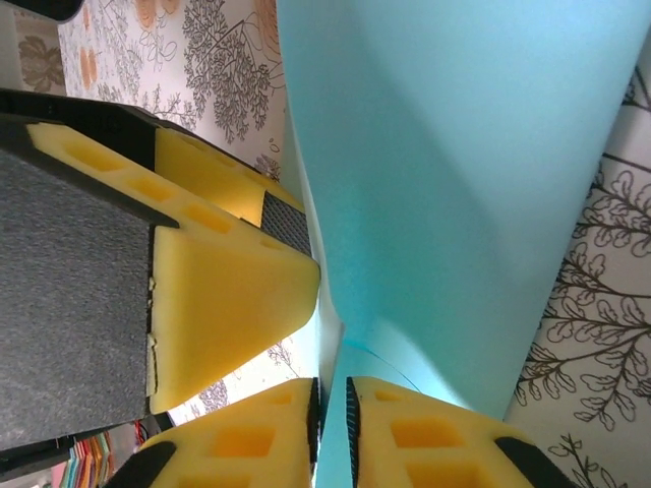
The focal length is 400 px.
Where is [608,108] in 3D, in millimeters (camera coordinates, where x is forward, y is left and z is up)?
(64, -46, 22)

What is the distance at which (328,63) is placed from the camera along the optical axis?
0.114m

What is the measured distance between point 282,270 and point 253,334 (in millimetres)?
14

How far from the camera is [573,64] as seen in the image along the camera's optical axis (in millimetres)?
67

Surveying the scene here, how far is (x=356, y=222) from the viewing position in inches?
4.51

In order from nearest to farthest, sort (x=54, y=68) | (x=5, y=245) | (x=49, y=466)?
(x=5, y=245) < (x=49, y=466) < (x=54, y=68)

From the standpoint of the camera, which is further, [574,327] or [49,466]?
[49,466]

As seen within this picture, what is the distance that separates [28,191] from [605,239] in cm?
9.3

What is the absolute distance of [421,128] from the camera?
92mm

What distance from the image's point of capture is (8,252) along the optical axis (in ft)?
0.201

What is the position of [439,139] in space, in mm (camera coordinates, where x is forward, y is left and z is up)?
(89, -25, 23)

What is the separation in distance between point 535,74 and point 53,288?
9.1cm

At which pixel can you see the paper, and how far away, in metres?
[458,153], 0.086 metres

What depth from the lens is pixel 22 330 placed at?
0.065 metres

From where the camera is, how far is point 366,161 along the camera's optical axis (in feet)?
0.354

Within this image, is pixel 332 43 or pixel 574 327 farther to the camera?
pixel 332 43

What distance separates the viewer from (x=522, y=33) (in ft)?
0.237

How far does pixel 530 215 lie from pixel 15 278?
0.297ft
